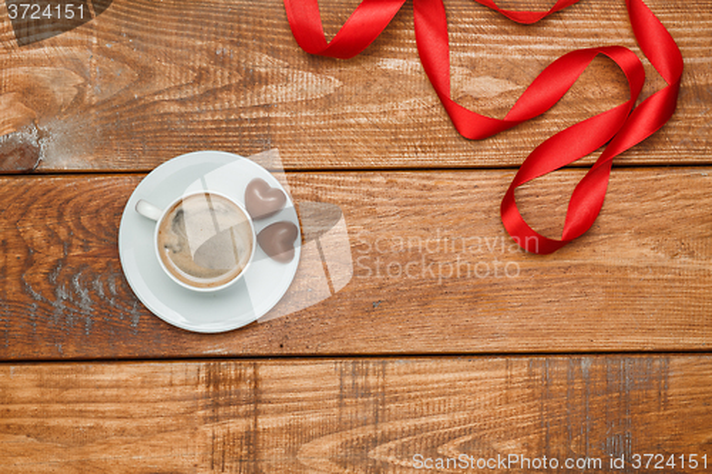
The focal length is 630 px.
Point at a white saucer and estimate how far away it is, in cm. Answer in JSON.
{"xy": [167, 289], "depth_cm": 52.2}
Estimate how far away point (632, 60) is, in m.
0.553
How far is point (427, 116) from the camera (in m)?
0.558
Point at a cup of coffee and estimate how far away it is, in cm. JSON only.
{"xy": [202, 239], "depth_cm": 51.7}
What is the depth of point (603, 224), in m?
0.553
